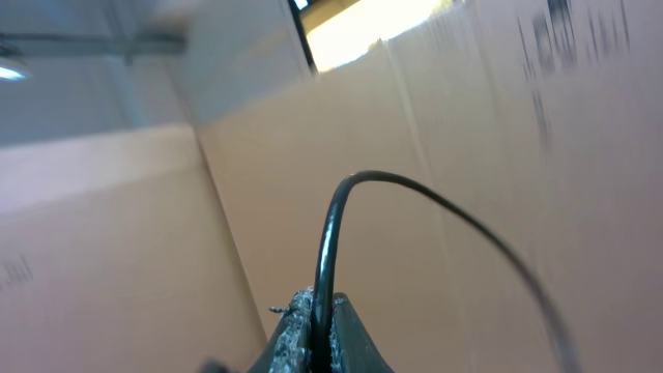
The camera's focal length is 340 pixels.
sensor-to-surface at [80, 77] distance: 308.3cm
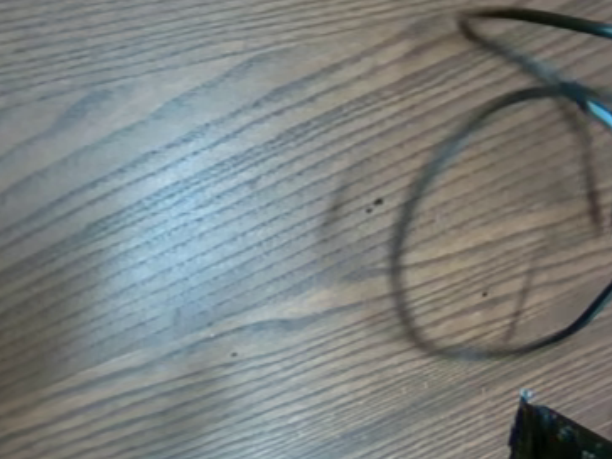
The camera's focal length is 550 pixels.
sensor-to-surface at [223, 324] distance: 25.5cm
